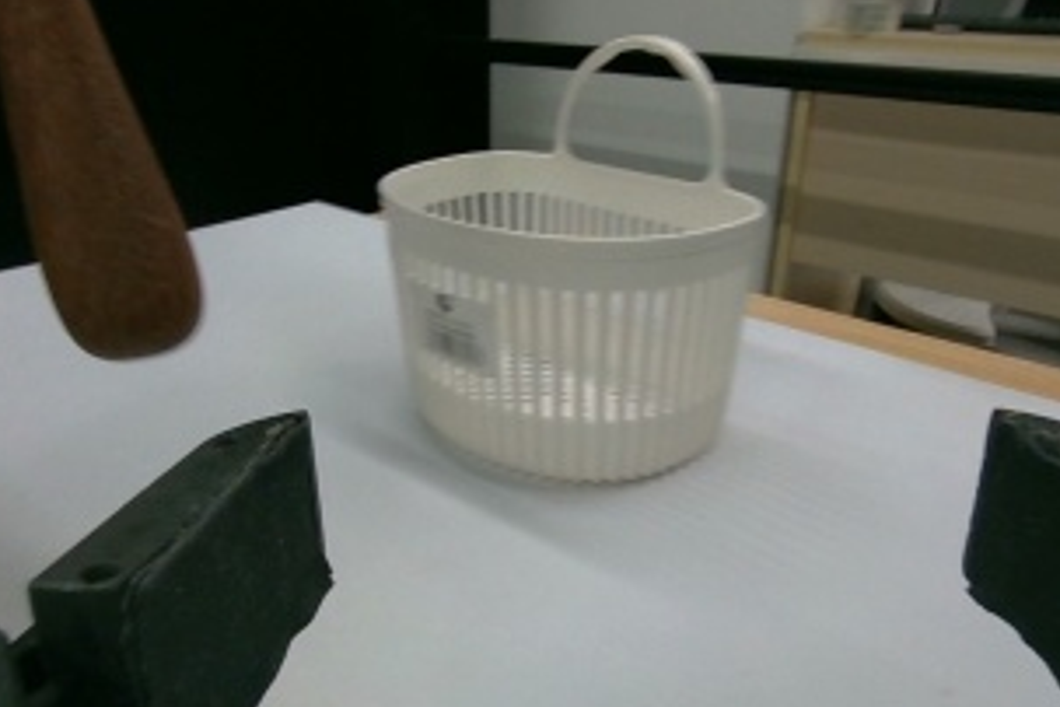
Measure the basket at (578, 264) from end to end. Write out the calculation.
Physical size ≈ 15.2 cm
Opposite edges: (407, 352), (759, 205)
Apparent size = √((759 - 407)² + (352 - 205)²) = 381 px
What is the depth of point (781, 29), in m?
1.333
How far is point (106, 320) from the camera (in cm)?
15.5
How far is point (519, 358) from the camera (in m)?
0.274
